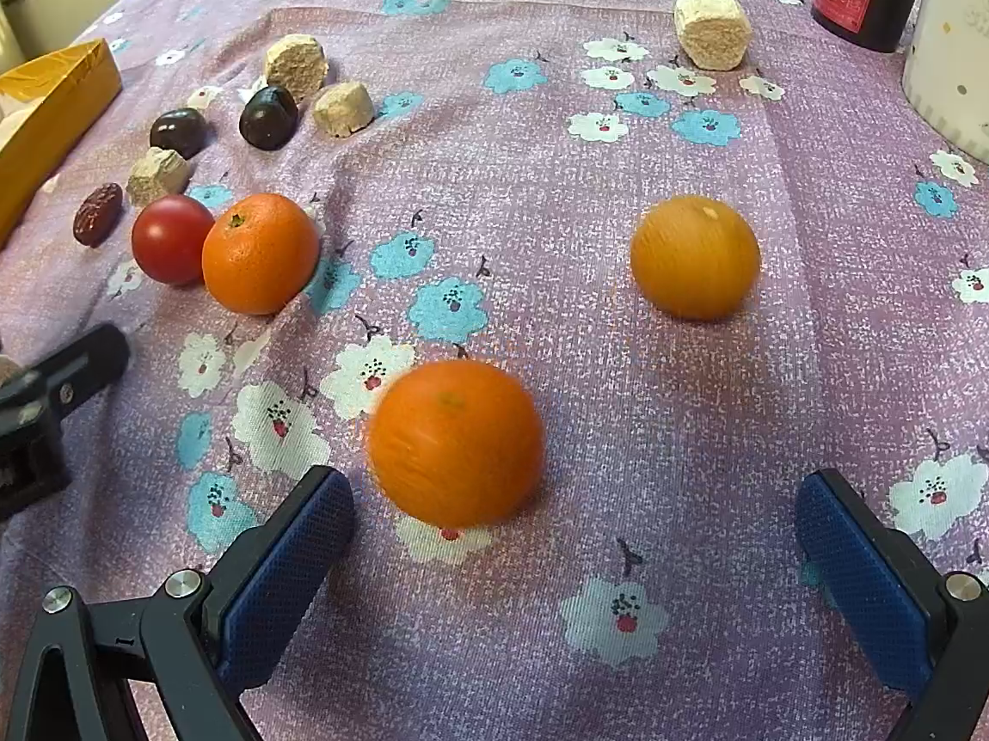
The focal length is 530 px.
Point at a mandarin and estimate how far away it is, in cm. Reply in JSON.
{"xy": [453, 437], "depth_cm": 9.2}
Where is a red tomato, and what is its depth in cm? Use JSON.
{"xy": [171, 228], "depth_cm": 12.7}
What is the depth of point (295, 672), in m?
0.09
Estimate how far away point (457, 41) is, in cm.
21.4
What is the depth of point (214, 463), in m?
0.10
